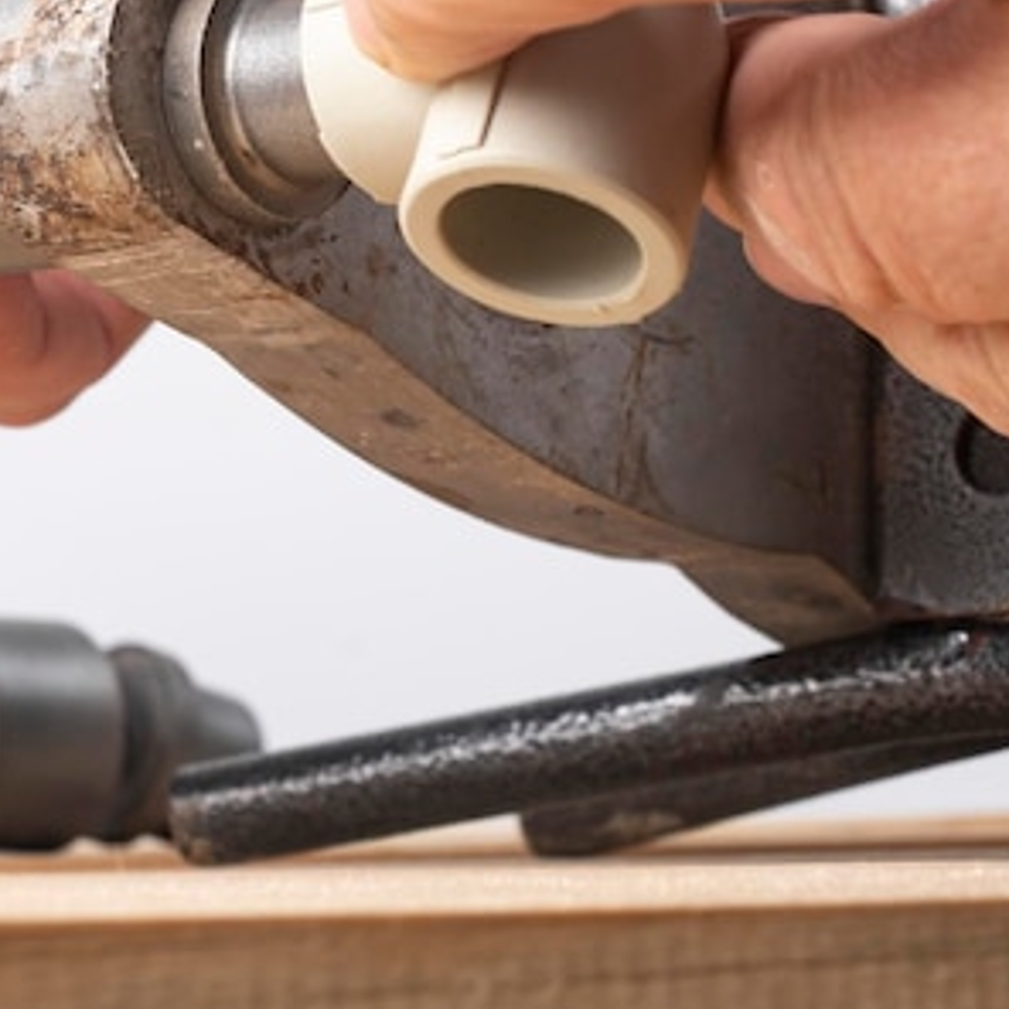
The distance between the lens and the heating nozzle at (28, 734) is 512 mm.
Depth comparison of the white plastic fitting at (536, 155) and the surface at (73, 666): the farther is the surface at (73, 666).
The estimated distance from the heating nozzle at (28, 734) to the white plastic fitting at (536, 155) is 218 mm.
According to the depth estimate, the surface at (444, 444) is 385 mm from the camera.
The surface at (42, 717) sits 515 mm from the camera.
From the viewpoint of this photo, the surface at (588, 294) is 323 mm away.
